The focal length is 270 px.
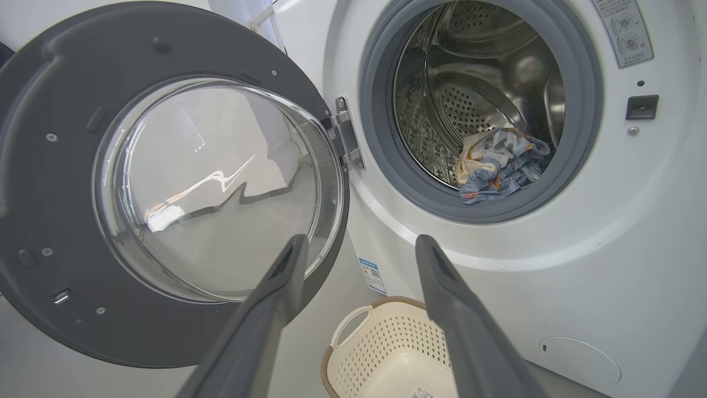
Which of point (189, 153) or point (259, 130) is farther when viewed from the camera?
point (259, 130)

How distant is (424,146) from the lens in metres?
0.605

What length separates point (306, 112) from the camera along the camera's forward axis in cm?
40.6

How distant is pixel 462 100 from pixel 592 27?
38.8 cm

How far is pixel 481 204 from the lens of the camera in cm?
41.5

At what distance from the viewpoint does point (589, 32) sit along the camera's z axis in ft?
0.737

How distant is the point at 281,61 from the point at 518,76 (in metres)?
0.443

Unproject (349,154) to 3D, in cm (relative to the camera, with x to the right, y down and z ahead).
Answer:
(-0.6, -8.0, 49.1)

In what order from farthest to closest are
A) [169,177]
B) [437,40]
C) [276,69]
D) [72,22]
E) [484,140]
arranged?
[437,40] > [484,140] > [276,69] > [169,177] > [72,22]

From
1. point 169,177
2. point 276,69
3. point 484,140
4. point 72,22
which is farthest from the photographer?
point 484,140

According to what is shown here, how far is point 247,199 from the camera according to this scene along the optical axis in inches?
15.27

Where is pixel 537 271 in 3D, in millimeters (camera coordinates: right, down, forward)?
(244, 96, 350)

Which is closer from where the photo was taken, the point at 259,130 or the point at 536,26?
the point at 536,26

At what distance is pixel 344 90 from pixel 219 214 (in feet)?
0.903

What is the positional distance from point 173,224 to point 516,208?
0.426 metres

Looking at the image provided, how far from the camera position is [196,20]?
11.51 inches

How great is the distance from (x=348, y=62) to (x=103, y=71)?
11.82 inches

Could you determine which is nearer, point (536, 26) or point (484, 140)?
point (536, 26)

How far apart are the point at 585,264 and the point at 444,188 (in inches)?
8.91

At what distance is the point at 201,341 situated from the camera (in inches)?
12.28

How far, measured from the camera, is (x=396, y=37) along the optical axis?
363 mm

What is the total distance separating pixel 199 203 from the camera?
334mm

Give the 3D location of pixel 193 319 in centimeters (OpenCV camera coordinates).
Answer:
(-18.3, 13.9, 30.5)
